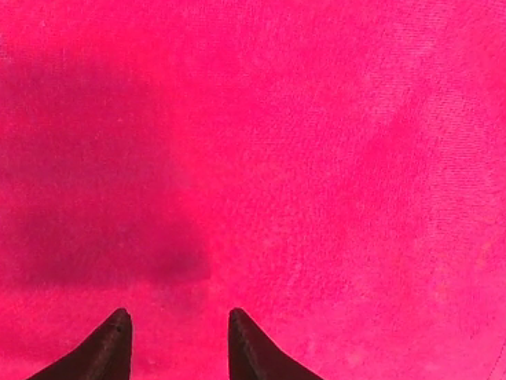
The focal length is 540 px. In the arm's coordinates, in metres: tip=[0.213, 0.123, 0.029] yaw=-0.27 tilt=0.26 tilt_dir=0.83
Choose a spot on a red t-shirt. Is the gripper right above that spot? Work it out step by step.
Red t-shirt: pixel (22, 128)
Spot straight below the gripper: (171, 276)
Offset right in the picture ≈ -0.036 m
Offset up in the picture ≈ 0.051 m
Picture right, in the arm's axes = (cos(yaw), sin(yaw)) = (cos(-0.27), sin(-0.27)) = (0.964, -0.267)
Picture up, in the arm's axes = (-sin(yaw), cos(yaw)) = (0.267, 0.964)
Move = offset right * picture right + offset up * picture up = -0.036 * (0.964, -0.267) + 0.051 * (0.267, 0.964) = (-0.021, 0.059) m
New position = tip + move = (0.213, 0.123) + (-0.021, 0.059) = (0.192, 0.182) m
Distance to move = sqrt((-0.021)^2 + 0.059^2) = 0.063 m
Lined up (within 0.02 m)? 0.063 >= 0.02, so no
